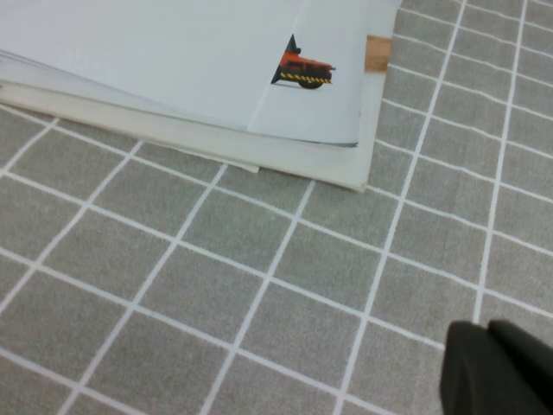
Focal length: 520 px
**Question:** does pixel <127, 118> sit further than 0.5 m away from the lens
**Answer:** No.

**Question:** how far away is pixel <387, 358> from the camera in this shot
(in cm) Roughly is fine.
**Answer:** 23

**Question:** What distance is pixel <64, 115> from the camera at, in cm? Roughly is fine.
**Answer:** 29

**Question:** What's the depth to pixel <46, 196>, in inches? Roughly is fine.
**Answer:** 10

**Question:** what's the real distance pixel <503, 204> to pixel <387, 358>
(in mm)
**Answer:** 123

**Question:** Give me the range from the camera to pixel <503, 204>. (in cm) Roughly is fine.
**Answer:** 30

